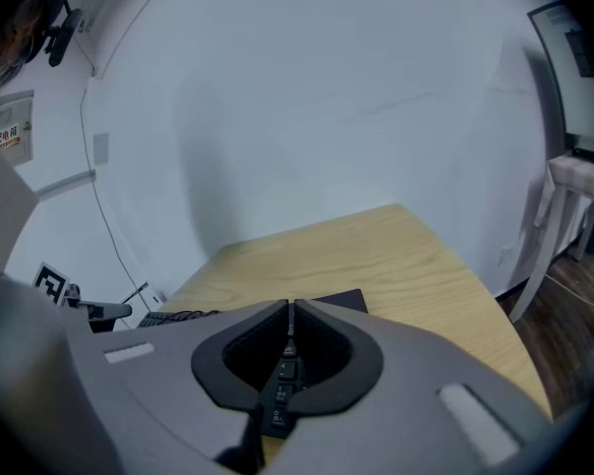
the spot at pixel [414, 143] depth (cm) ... 26.2
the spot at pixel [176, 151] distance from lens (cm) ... 35.9
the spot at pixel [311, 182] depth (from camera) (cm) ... 35.8
